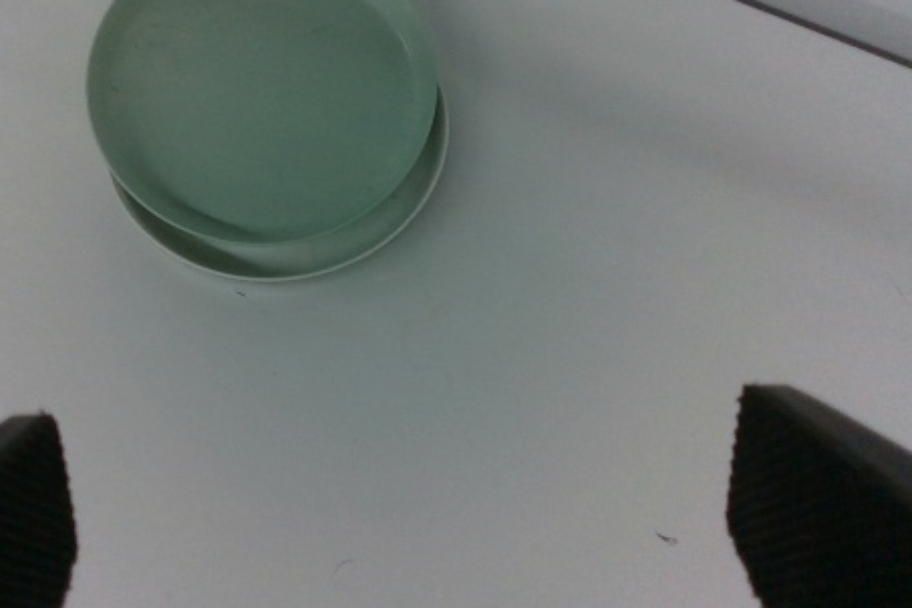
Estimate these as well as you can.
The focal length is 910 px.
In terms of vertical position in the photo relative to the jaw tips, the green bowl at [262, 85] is further up.
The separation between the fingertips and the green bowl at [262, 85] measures 425 millimeters.
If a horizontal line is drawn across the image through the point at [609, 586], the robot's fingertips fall above it.
